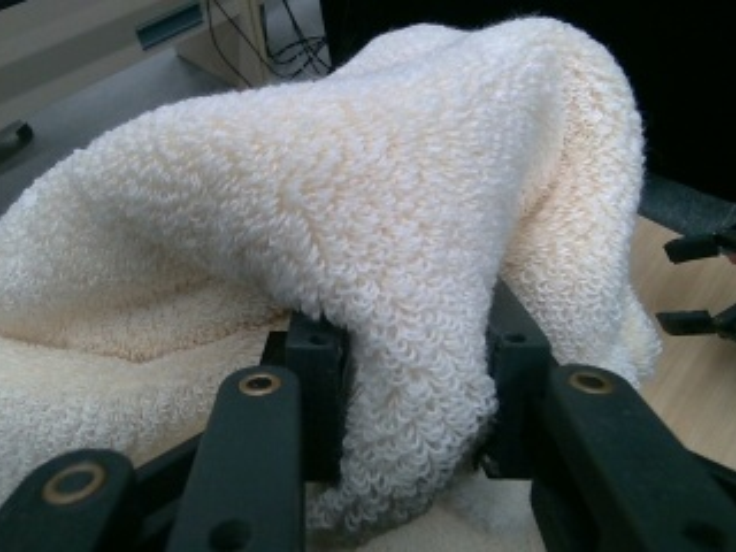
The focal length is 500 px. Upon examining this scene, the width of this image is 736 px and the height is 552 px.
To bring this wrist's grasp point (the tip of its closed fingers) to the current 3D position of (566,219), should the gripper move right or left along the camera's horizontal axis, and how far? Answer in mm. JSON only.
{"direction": "right", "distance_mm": 34}

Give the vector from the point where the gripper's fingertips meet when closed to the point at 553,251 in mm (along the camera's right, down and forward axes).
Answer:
(31, -12, -17)

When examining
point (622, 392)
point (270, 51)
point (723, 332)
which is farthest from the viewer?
point (270, 51)

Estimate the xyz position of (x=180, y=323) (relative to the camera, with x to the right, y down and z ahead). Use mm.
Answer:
(-39, 10, 102)

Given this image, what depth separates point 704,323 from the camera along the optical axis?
1.398ft

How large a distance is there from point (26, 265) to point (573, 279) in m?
0.107

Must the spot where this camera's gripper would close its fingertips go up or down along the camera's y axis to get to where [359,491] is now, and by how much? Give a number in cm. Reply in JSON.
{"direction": "down", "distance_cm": 2.6}

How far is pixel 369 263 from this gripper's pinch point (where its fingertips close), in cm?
3.7

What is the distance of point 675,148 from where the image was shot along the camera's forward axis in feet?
4.369

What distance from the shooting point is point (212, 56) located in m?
1.751

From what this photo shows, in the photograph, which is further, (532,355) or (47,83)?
(47,83)

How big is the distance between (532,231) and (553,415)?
0.134 ft

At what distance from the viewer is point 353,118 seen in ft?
0.273

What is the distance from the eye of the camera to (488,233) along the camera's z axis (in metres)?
0.084

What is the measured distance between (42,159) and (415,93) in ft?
6.154

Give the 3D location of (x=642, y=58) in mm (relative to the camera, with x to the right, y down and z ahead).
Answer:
(660, -523, 1224)

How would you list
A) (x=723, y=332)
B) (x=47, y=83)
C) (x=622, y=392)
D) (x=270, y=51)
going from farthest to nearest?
(x=270, y=51), (x=47, y=83), (x=723, y=332), (x=622, y=392)

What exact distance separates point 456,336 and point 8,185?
73.49 inches

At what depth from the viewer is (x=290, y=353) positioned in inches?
2.99

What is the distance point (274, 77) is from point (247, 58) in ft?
0.379

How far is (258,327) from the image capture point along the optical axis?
0.100 meters

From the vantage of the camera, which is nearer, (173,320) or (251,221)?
(251,221)

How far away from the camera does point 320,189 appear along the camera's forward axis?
0.079 meters

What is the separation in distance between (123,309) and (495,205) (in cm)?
7.7

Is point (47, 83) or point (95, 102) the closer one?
point (47, 83)

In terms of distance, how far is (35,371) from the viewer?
98 mm

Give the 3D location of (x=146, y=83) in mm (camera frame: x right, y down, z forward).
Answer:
(-836, -723, 1834)
